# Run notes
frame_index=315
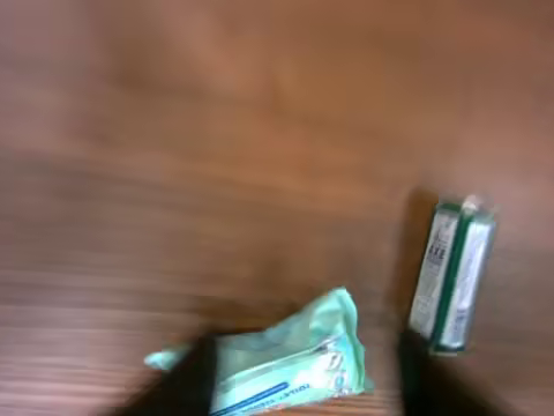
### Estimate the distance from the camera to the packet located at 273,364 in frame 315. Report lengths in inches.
8.2 inches

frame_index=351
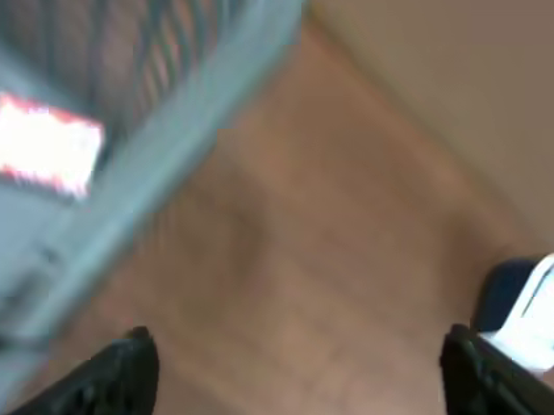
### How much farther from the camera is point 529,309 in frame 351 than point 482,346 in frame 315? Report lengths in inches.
6.5 inches

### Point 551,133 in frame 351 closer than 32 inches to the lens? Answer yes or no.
Yes

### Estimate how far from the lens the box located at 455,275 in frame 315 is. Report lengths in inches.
9.1 inches

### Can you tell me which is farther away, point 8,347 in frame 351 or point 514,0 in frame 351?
Point 514,0 in frame 351

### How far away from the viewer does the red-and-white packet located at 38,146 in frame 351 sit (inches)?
12.9 inches

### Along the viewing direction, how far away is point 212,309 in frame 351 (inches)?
15.5 inches

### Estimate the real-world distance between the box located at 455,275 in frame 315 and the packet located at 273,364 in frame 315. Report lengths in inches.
4.9 inches

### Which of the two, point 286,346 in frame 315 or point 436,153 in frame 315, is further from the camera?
Point 436,153 in frame 315

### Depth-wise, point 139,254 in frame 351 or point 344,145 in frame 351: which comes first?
Point 139,254 in frame 351

